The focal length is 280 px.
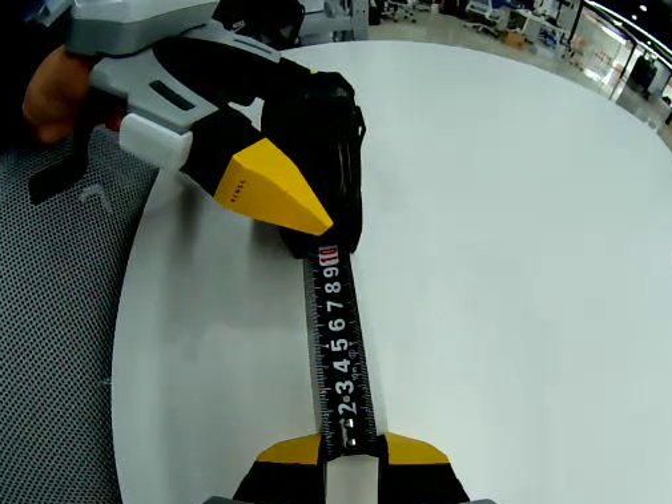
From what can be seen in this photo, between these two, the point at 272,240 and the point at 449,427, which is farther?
the point at 272,240

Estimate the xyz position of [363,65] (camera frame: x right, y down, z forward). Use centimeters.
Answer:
(3.0, -23.8, 29.9)

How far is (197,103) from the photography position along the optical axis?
0.327ft

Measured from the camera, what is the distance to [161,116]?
0.085 m

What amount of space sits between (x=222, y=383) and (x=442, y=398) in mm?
115

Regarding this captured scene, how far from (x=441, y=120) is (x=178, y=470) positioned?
1.068 feet

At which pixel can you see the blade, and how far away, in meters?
[333, 342], 0.119 meters

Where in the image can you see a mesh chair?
[31, 357]

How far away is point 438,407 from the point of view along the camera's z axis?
4.57 inches

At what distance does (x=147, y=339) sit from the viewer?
0.476 feet

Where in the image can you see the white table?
(536, 237)

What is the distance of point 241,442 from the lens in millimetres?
114

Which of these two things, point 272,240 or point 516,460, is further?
point 272,240

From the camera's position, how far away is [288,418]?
0.392 ft

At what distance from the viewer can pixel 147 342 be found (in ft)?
0.473

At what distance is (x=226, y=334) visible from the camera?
0.470ft

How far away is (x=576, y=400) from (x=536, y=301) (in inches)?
2.76

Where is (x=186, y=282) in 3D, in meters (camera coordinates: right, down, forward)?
(-0.096, 0.017, 0.163)

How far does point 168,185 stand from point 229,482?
22.9 cm

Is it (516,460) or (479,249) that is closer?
(516,460)
